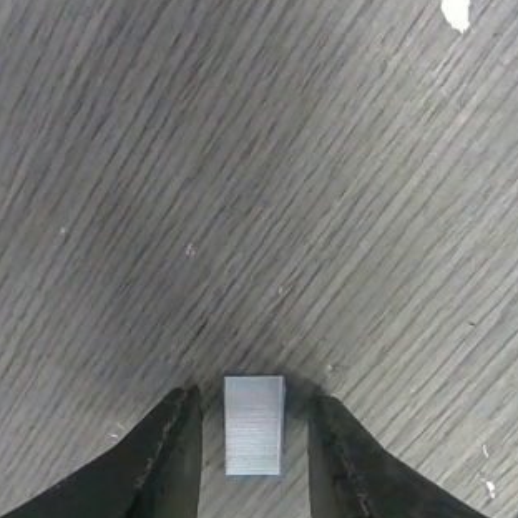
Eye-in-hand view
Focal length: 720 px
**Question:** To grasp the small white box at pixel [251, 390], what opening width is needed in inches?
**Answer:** 0.5 inches

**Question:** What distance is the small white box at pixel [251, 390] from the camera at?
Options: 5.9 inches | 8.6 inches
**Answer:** 5.9 inches

